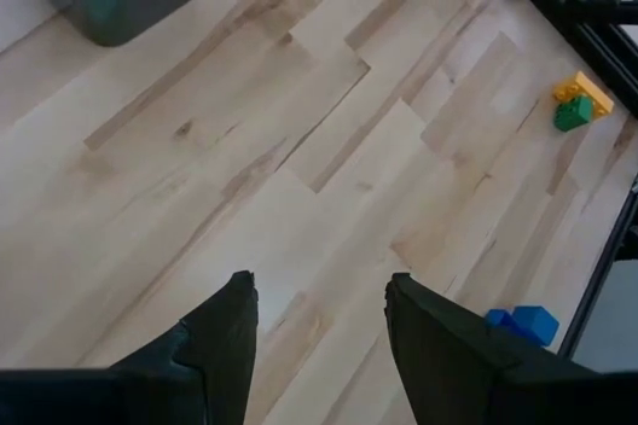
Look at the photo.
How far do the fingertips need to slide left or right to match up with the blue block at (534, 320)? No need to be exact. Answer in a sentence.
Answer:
Relative to the jaws, the side-to-side position of the blue block at (534, 320) is 238 millimetres right.
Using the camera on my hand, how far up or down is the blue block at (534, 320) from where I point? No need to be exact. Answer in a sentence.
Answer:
In the end effector frame, the vertical misalignment between the approach axis and the blue block at (534, 320) is 172 millimetres down.
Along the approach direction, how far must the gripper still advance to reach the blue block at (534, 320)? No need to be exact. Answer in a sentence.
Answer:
The forward offset of the blue block at (534, 320) from the gripper's fingertips along the gripper's axis is 237 millimetres.
